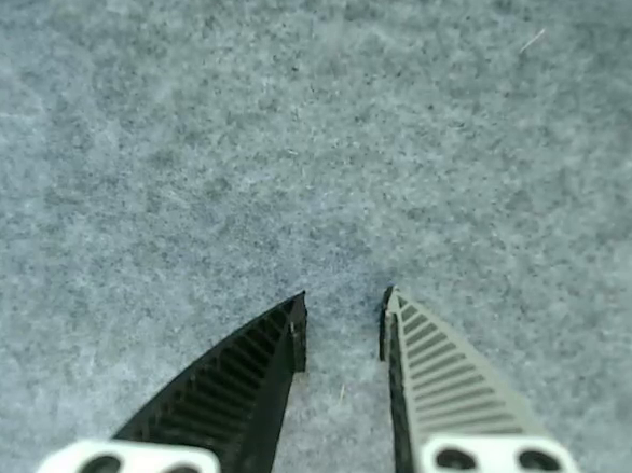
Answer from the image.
depth to point (279, 107) - 12.0 cm
straight-line distance point (329, 200) to point (279, 107) - 2.6 cm
point (560, 169) camera distance - 11.5 cm
farther from camera (point (112, 450) vs point (622, 361)) - point (622, 361)
spatial distance point (112, 450) to point (55, 363) - 7.3 cm
sensor-to-point (456, 281) distance - 12.1 cm
